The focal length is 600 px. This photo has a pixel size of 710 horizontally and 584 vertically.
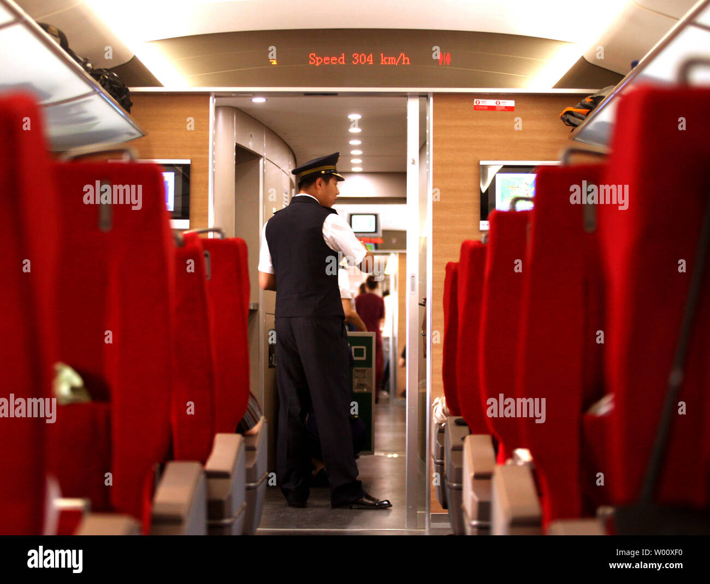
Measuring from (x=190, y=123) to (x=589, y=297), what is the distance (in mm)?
3267

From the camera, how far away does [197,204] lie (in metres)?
3.90

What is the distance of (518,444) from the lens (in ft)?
5.10

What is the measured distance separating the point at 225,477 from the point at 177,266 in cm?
54

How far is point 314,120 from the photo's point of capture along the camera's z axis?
508 cm

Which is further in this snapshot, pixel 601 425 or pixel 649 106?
pixel 601 425

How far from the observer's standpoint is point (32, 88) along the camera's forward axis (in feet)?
9.53

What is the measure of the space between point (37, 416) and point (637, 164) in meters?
0.85

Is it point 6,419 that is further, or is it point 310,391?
point 310,391

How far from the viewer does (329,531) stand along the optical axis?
10.9ft

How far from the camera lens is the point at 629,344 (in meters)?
0.83

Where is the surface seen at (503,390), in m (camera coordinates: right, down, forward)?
(0.38, 0.25, 1.54)

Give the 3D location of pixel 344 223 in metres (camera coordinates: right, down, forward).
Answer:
(-0.06, -0.41, 3.62)

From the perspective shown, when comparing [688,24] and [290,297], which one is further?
[290,297]

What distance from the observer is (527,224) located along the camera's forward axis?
55.5 inches

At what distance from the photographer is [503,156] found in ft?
12.9

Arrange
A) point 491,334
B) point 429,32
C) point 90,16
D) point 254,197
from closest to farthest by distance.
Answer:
point 491,334 < point 90,16 < point 429,32 < point 254,197

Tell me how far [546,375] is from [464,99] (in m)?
3.06

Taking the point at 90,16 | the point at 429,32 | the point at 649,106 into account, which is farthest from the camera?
the point at 429,32

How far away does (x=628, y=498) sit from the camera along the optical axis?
908 millimetres

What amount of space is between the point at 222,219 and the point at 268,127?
4.93 ft

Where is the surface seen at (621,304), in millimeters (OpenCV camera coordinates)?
(369, 18, 831)

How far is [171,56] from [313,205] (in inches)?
61.2
